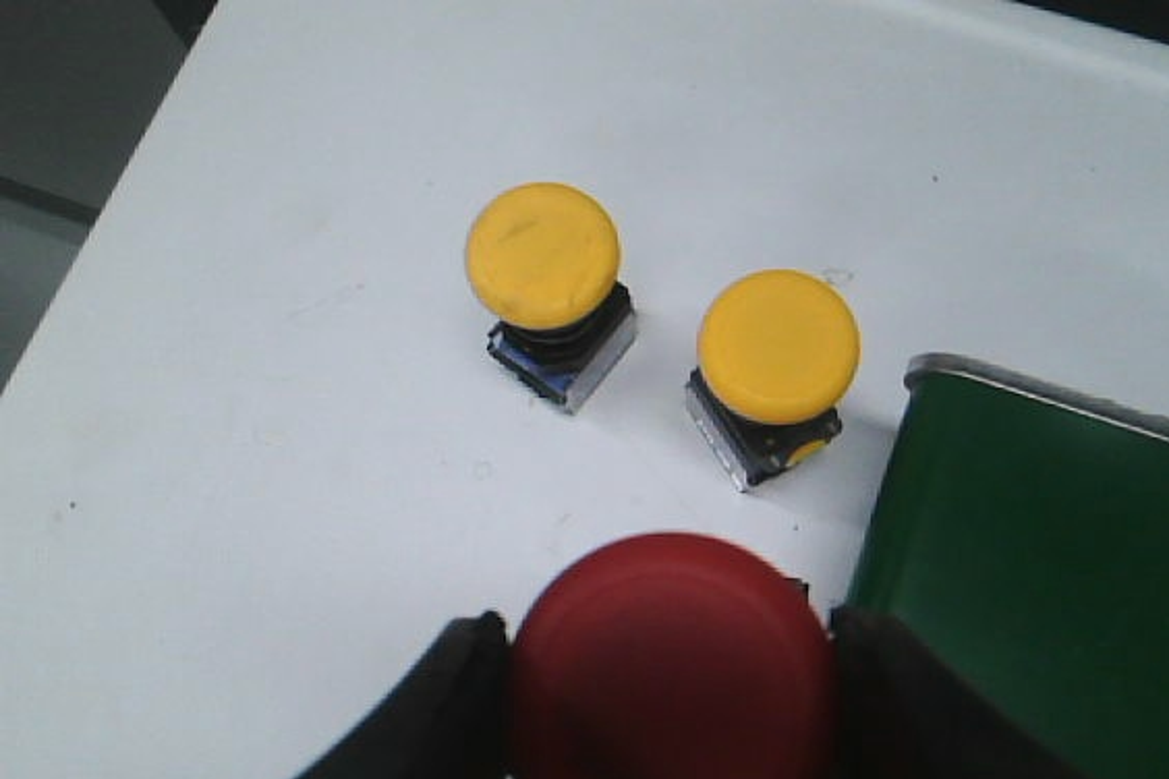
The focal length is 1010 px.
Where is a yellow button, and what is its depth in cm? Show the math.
Position in the image: (542, 247)
Edges: (467, 256), (618, 256)
Size in the image = 618 − 467 = 151 px
True size ≈ 3.7 cm
Depth = focal length × true size / size in the image = 1010 × 3.7 / 151 = 24.7 cm
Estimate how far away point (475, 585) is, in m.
0.30
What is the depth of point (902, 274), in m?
0.32
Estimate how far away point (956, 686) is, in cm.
10.3
